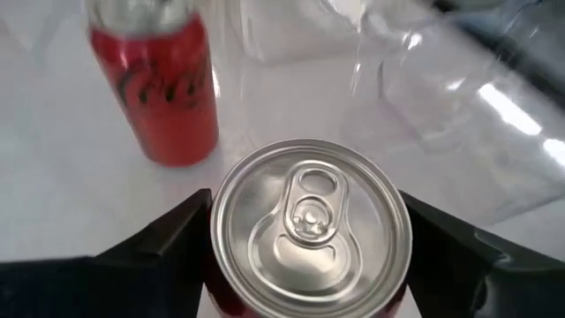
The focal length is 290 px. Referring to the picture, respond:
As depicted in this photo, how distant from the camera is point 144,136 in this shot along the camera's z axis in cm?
20.1

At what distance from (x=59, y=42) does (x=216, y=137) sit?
243 millimetres

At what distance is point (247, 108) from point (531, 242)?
0.28 metres

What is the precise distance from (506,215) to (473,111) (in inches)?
5.09

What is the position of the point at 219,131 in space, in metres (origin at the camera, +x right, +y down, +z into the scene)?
(-0.060, -0.026, 0.274)

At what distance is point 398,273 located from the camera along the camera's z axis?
80 mm

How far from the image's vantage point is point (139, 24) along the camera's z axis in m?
0.15

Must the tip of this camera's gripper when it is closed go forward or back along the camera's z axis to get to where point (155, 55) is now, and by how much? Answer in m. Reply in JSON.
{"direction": "forward", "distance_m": 0.042}

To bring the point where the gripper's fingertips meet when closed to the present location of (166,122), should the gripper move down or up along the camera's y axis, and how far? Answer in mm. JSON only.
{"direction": "up", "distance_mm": 42}

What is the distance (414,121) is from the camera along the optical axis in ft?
1.01

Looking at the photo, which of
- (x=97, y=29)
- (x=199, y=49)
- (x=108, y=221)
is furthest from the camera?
(x=108, y=221)

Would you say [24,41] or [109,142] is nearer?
[109,142]

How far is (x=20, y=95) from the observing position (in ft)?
0.91

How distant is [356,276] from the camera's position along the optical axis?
8.1 centimetres

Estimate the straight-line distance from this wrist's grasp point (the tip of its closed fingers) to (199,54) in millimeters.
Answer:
117

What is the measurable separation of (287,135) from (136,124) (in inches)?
5.26

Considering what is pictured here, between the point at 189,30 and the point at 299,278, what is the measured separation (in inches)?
5.57

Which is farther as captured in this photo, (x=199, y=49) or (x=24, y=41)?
(x=24, y=41)

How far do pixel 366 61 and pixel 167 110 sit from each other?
0.27 m

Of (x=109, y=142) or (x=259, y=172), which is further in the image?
(x=109, y=142)

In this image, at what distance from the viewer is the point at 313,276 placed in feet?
0.26

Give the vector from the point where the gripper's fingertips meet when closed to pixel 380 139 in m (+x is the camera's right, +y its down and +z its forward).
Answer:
(0.087, -0.037, 0.178)

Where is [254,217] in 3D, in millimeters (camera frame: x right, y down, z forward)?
(-8, 18, 88)

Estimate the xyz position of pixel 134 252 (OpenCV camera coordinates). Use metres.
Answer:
(-0.032, 0.021, 0.062)

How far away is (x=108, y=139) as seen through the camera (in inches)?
10.08

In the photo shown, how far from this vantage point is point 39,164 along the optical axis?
0.23 m

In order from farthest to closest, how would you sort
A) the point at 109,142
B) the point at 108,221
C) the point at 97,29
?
the point at 109,142 > the point at 108,221 > the point at 97,29
